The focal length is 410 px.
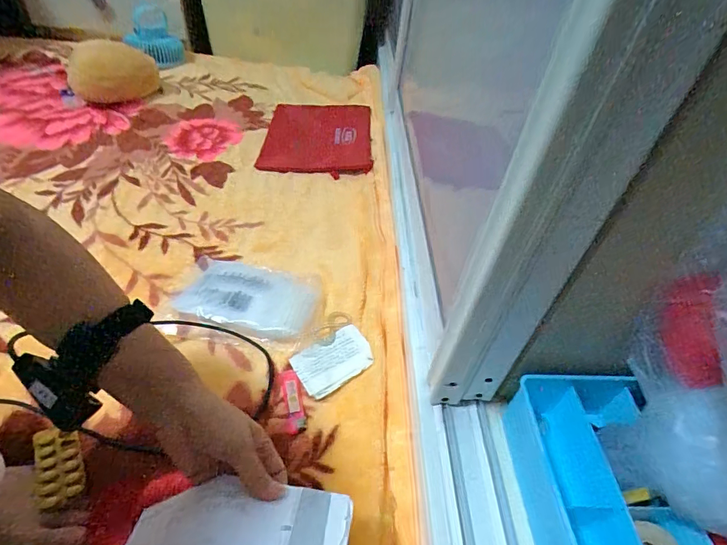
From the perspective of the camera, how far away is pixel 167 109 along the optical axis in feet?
3.294

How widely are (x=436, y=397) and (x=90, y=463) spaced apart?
37.1 cm

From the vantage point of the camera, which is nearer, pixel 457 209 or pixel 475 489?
pixel 475 489

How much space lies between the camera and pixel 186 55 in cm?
121.3

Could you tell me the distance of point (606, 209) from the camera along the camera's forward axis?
0.278m

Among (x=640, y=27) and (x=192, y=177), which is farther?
(x=192, y=177)

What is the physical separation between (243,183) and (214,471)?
597 millimetres

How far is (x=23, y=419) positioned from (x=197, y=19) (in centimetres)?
145.0

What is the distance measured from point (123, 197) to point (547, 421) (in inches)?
30.82

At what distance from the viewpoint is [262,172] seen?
33.41 inches

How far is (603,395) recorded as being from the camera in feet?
1.409

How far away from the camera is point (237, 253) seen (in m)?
0.675

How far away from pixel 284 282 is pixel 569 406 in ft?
1.374

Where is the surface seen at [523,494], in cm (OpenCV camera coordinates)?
(16.2, 22.4, 41.1)

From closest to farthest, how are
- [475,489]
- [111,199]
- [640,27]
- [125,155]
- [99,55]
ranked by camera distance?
[640,27] → [475,489] → [111,199] → [125,155] → [99,55]

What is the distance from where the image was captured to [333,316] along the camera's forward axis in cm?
59.3

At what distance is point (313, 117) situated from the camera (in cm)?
96.9

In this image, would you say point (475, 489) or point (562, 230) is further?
point (475, 489)

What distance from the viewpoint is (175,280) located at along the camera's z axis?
2.051 ft

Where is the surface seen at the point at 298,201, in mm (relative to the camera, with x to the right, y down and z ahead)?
(-130, -141, 806)

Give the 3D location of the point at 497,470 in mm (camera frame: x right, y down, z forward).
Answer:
(141, 207, 427)

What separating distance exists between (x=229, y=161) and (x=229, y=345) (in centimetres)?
47.4

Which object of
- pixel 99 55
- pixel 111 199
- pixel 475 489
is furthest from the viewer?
pixel 99 55
